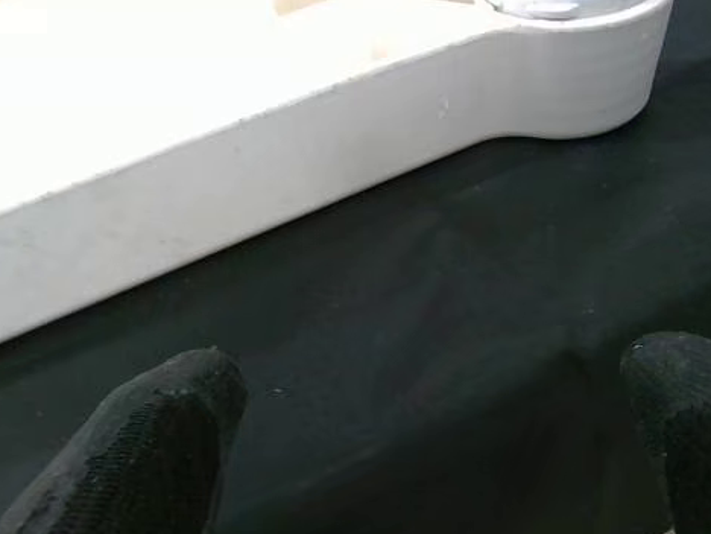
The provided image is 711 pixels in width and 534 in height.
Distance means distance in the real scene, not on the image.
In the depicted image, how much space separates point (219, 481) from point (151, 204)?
0.423 ft

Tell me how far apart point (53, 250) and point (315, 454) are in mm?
101

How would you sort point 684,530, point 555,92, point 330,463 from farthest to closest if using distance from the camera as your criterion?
point 555,92, point 330,463, point 684,530

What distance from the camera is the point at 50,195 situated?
185 mm

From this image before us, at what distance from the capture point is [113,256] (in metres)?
0.203

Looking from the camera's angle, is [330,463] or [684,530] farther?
[330,463]

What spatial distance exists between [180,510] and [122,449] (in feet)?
0.039

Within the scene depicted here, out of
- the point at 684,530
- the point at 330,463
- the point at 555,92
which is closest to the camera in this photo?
the point at 684,530

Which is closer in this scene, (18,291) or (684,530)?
(684,530)

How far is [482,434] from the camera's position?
170 mm

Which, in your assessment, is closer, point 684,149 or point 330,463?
point 330,463

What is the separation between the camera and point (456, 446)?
168mm

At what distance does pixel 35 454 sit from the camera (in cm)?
17.8

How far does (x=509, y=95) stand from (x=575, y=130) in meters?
0.030

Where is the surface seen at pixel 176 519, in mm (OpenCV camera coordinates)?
(-21, 30, 75)

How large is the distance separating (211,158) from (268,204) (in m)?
0.026

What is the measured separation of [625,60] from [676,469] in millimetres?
178

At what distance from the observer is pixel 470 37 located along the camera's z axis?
211mm

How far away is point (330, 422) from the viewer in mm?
174

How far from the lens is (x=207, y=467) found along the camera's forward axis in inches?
3.30

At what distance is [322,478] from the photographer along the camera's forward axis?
0.532 ft

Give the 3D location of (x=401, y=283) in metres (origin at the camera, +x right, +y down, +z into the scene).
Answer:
(0.015, 0.006, 0.206)

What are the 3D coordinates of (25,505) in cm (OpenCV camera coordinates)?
(-3.3, 2.4, 6.3)
